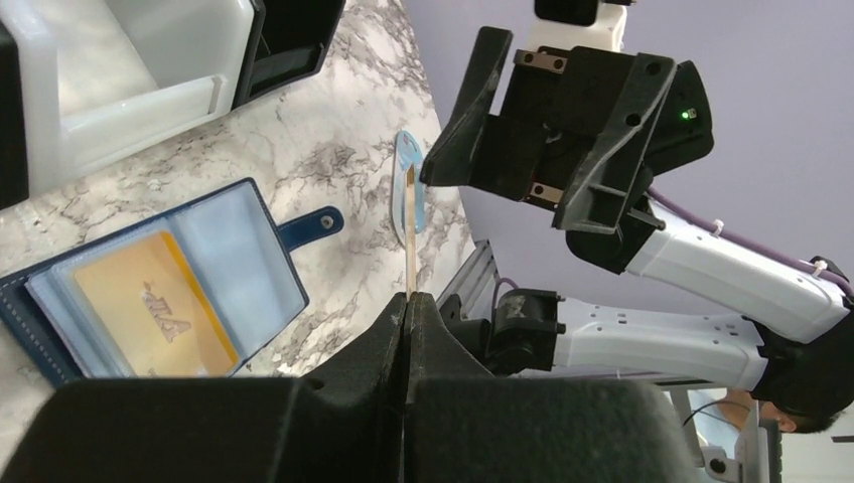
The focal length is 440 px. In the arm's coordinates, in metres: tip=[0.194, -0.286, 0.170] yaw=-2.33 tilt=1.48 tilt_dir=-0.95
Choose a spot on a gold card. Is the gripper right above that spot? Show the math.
Gold card: pixel (140, 287)
Going straight down, the gripper lands at: (135, 350)
Gap right in the picture ≈ -0.008 m
Gap up in the picture ≈ 0.030 m
Picture right, in the arm's axes = (cos(yaw), sin(yaw)) = (cos(-2.33), sin(-2.33)) = (-0.688, -0.725)
Picture up, in the arm's axes = (-sin(yaw), cos(yaw)) = (0.725, -0.688)
Move = gap right * picture right + gap up * picture up = -0.008 * (-0.688, -0.725) + 0.030 * (0.725, -0.688) = (0.027, -0.015) m
New position = tip + move = (0.194, -0.286) + (0.027, -0.015) = (0.221, -0.301) m
Length of the move = sqrt(0.027^2 + (-0.015)^2) = 0.031 m
Lined up (within 0.02 m)? 0.031 >= 0.02, so no
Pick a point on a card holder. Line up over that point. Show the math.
Card holder: pixel (211, 246)
Going straight down, the gripper lands at: (135, 350)
Gap right in the picture ≈ 0.024 m
Gap up in the picture ≈ 0.067 m
Picture right, in the arm's axes = (cos(yaw), sin(yaw)) = (cos(-2.33), sin(-2.33)) = (-0.688, -0.725)
Picture up, in the arm's axes = (-sin(yaw), cos(yaw)) = (0.725, -0.688)
Move = gap right * picture right + gap up * picture up = 0.024 * (-0.688, -0.725) + 0.067 * (0.725, -0.688) = (0.032, -0.063) m
New position = tip + move = (0.194, -0.286) + (0.032, -0.063) = (0.226, -0.349) m
Length of the move = sqrt(0.032^2 + (-0.063)^2) = 0.071 m
Lined up before the move (within 0.02 m)? 0.071 >= 0.02, so no
